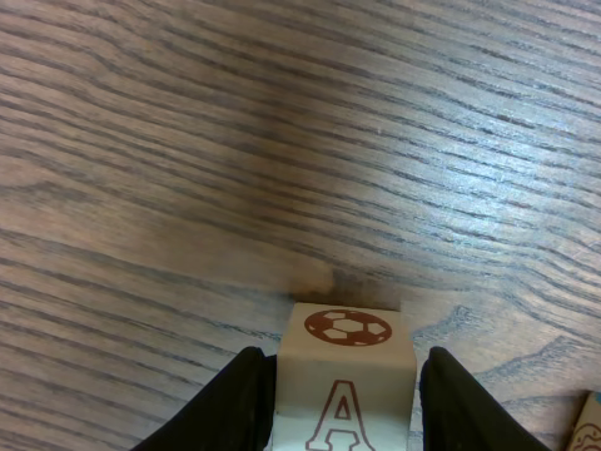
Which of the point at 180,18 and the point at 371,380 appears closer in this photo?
the point at 371,380

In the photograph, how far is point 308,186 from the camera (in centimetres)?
11.2

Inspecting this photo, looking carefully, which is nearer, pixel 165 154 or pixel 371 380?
pixel 371 380

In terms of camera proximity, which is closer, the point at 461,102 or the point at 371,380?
the point at 371,380

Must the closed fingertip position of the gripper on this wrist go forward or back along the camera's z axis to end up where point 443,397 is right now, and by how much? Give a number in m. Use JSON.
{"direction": "back", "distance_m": 0.025}

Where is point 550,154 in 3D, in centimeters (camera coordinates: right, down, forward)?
(6.6, -1.9, 10.2)

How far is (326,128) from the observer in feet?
0.36

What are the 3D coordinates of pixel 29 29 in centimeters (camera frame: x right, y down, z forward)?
(-7.4, -5.3, 11.6)

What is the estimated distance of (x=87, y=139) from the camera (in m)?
0.12

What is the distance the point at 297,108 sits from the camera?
0.358 ft

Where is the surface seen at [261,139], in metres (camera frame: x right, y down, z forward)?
(-0.010, -0.023, 0.112)

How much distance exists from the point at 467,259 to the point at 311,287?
44mm

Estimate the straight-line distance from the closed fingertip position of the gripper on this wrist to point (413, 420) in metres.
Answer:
0.04

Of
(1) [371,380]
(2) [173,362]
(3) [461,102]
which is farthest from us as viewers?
(2) [173,362]

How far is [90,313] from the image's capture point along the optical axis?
0.416ft

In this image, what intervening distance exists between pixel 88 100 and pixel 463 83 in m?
0.10

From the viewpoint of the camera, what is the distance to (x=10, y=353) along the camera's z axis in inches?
5.22

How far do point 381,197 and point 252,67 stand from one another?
0.160ft

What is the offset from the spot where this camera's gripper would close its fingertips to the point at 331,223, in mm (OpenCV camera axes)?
(2, -34, 18)

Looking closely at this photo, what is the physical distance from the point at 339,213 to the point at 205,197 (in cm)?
3.8

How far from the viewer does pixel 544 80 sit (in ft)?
0.33

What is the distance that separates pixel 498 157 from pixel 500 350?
0.06 metres

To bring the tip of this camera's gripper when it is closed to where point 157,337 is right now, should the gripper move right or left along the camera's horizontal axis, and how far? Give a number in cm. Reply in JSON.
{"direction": "left", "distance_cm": 5.0}

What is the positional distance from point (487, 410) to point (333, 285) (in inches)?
2.29

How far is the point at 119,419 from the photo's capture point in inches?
5.18

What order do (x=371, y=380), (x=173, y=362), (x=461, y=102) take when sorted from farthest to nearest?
(x=173, y=362)
(x=461, y=102)
(x=371, y=380)

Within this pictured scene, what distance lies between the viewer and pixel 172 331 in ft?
0.41
